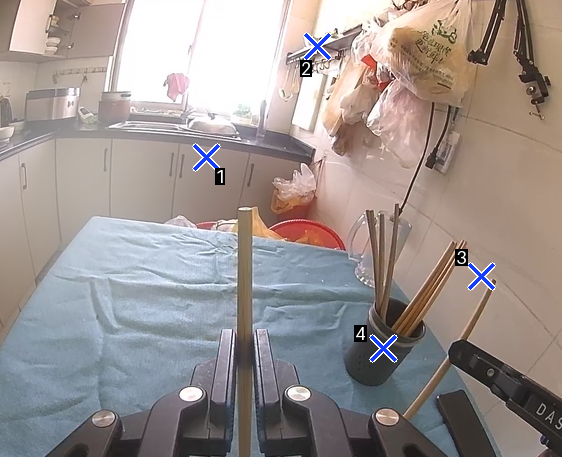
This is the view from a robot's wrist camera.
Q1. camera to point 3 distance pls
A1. Around 20.0 inches.

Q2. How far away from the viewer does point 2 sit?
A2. Close to 48.7 inches.

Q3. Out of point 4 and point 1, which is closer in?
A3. Point 4 is closest.

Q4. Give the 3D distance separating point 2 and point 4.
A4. My estimate is 56.0 inches.

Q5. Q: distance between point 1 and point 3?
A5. They're about 51.3 inches apart.

